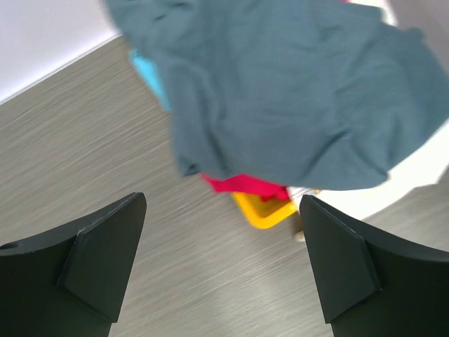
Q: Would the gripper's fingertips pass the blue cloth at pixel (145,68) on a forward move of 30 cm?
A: Yes.
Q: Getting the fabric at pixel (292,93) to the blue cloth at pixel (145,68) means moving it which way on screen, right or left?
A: left
